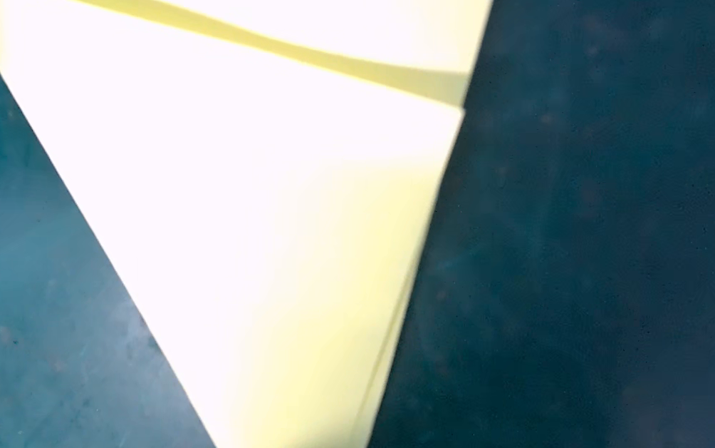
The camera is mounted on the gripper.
How far does the spot at (216,44) sit from the spot at (478,417)? (in centimeters) Roughly is fine.
7 centimeters
Guess how far the spot at (422,35) is from the lens. (in centimeters) Roughly is fine.
7 centimeters
Checking: how far is the spot at (303,289) from the spot at (422,35)? (in centimeters) Roughly is fine.
4 centimeters
How far does the camera sit from the spot at (582,337)? (in centimeters) Roughly is fine.
8 centimeters
Is the camera more than 3.4 centimeters away from the spot at (72,20)?
yes
Estimate the distance between the camera and the spot at (303,289). (in centimeters) Roughly is fine.
8 centimeters
